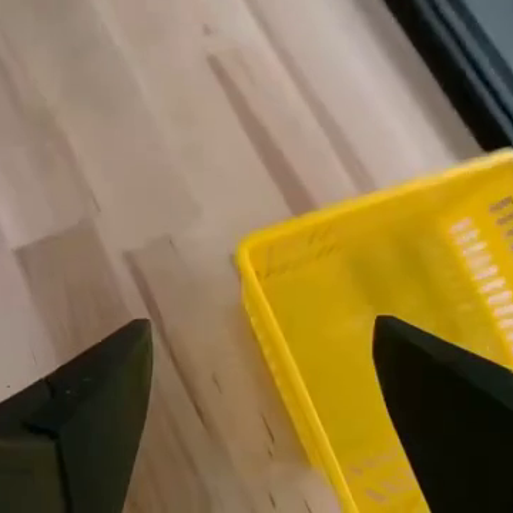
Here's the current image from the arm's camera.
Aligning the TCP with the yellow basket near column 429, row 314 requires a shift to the right.
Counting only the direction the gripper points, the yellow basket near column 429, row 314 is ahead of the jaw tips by 12.7 centimeters.
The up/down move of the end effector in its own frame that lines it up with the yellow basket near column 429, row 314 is 6.0 centimeters down.
